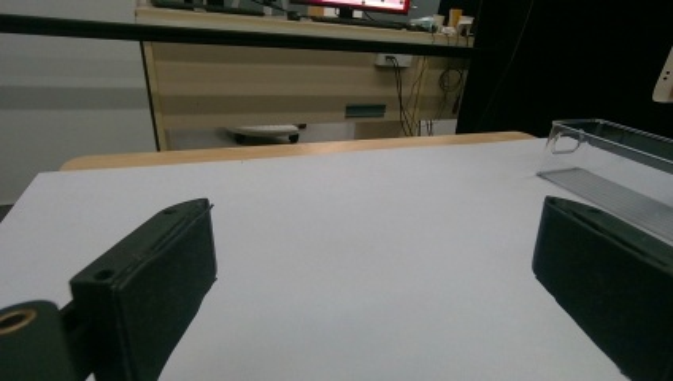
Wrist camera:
Prompt: Find the depth of the spot at (402, 267).
A: 10 inches
B: 16 inches
C: 7 inches
D: 24 inches
Response: A

Prompt: Say which is nearer to the lens: the spot at (7, 102) or the spot at (207, 251).
A: the spot at (207, 251)
B: the spot at (7, 102)
Response: A

Prompt: Taking the spot at (624, 208) as the reference, how far behind it is the spot at (200, 54) in depth?
A: 24 inches
B: 35 inches
C: 16 inches
D: 11 inches
Response: B

Prompt: What is the depth value of the spot at (405, 335)?
A: 13 inches
B: 8 inches
Response: B

Prompt: Can you tell how far the spot at (35, 129) is from the camera?
A: 46 inches
B: 99 inches
Response: A

Prompt: How far apart, point to point, are the spot at (405, 335) and the spot at (200, 54)?
A: 53 inches
B: 209 inches
C: 105 inches
D: 26 inches
Response: A

